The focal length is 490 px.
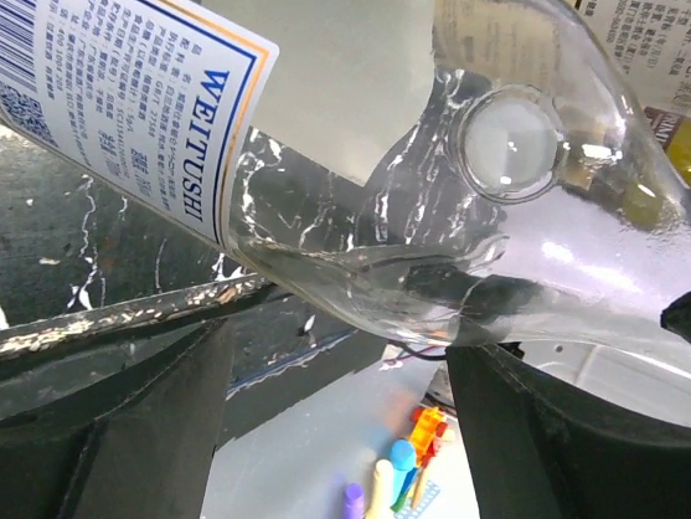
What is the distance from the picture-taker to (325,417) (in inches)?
20.08

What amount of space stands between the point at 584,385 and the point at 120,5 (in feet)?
1.485

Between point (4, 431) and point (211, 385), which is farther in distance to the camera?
point (211, 385)

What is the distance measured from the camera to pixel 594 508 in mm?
63

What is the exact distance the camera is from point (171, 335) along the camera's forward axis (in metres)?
0.269

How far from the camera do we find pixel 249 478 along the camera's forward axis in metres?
0.422

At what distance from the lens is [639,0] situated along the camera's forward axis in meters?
0.151

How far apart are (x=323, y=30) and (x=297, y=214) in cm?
3.0

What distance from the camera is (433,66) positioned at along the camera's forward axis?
0.084 m

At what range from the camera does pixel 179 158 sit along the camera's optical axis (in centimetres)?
8.5

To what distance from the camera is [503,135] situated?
84 mm

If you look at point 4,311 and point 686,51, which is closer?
point 686,51

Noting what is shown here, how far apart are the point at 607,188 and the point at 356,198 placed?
47mm

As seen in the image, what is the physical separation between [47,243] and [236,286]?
125 mm

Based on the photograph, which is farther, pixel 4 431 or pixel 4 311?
pixel 4 311

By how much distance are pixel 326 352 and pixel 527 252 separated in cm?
36.3

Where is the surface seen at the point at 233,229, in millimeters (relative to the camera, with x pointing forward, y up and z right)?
(91, 6, -21)

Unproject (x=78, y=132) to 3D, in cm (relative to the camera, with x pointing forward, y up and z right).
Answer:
(9.0, 2.4, -5.0)

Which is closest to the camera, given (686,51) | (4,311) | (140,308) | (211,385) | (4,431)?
(4,431)

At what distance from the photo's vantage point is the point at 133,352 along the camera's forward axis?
24.9 cm

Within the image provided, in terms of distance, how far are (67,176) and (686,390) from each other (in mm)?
438

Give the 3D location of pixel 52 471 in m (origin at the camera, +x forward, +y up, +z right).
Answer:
(0.056, -0.025, -0.035)

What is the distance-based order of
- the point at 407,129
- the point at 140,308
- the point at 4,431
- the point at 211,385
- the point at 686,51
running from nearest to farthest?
1. the point at 4,431
2. the point at 407,129
3. the point at 211,385
4. the point at 686,51
5. the point at 140,308
